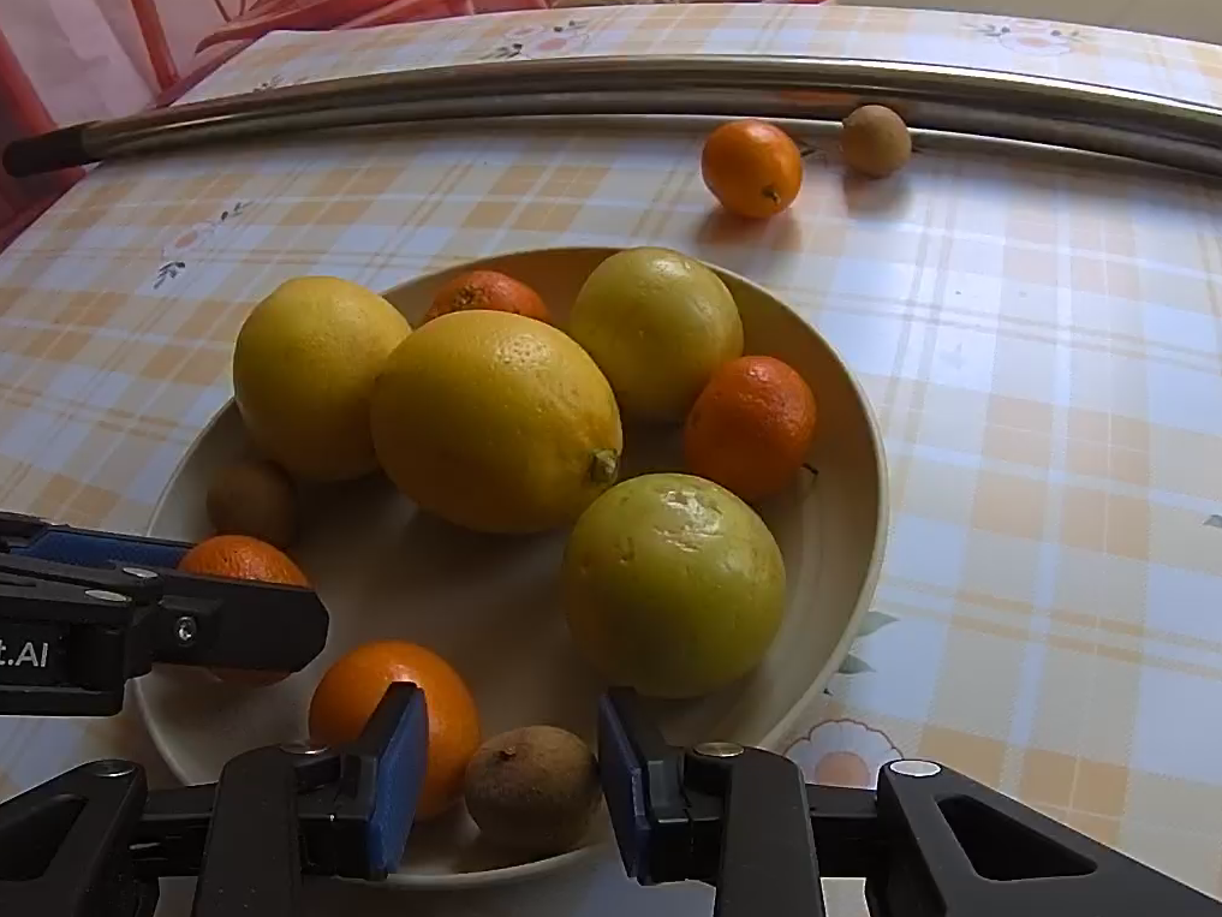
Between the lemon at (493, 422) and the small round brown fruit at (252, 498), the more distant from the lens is the small round brown fruit.
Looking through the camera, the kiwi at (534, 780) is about 13.8 cm away.
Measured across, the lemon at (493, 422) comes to 6.2 cm.
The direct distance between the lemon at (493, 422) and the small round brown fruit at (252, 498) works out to 8.1 cm.
